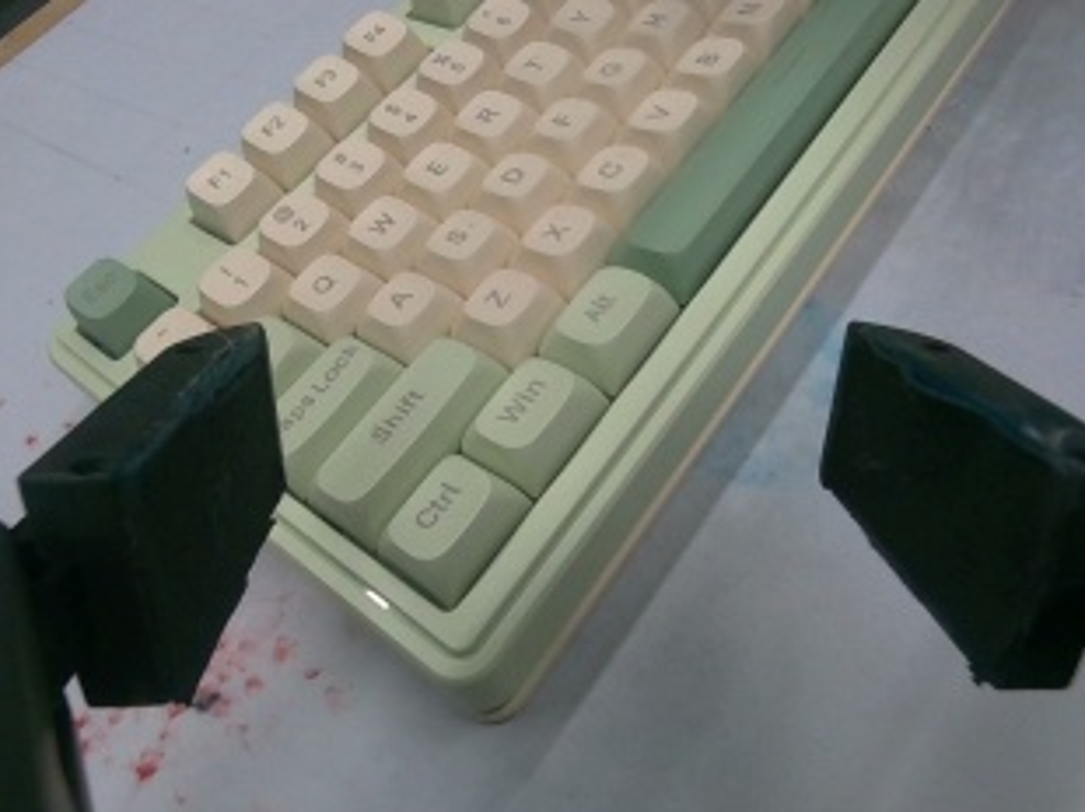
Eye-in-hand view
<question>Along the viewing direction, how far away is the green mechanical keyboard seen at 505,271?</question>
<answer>5.9 inches.</answer>
